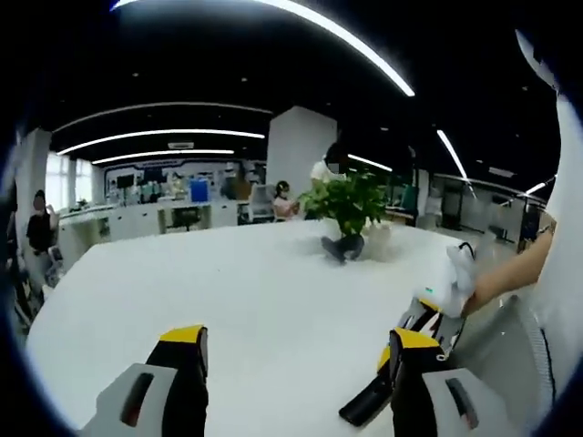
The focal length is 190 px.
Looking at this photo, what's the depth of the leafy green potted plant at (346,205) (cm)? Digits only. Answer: 70.5
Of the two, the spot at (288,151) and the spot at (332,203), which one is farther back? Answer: spot at (288,151)
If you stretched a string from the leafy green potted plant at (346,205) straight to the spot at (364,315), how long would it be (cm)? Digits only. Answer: 43.1
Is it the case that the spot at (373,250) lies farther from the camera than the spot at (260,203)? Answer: Nope.
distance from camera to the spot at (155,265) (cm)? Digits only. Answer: 51.8
